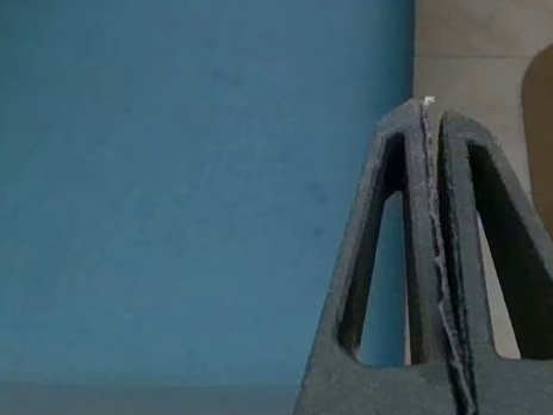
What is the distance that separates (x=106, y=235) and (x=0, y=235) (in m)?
0.089

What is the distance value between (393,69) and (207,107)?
18.6cm

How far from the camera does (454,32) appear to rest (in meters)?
1.477

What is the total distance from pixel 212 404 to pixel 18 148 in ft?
1.011

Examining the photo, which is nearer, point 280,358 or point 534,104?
point 280,358

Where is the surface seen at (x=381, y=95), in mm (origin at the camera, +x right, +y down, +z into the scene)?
(101, -106, 730)

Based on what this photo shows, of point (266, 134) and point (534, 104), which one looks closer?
point (266, 134)

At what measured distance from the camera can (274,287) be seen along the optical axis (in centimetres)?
60.2

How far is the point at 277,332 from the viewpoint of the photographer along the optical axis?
22.75 inches

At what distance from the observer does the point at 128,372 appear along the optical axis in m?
0.569

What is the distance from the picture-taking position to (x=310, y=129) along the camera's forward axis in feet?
2.306

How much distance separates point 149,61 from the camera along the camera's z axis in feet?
2.580

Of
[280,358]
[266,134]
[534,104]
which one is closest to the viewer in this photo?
[280,358]

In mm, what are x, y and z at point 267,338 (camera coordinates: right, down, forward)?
(-5, 94, 576)

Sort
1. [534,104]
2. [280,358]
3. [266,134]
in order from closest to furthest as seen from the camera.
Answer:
[280,358] → [266,134] → [534,104]

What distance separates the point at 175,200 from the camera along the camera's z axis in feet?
2.189

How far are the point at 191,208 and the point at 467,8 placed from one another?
3.451 feet

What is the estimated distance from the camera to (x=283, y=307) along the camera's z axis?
23.25 inches

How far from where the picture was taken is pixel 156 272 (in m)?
0.623

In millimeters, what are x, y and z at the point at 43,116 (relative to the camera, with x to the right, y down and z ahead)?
(-216, -87, 751)

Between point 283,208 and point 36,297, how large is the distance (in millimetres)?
203

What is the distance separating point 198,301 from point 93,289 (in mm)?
84
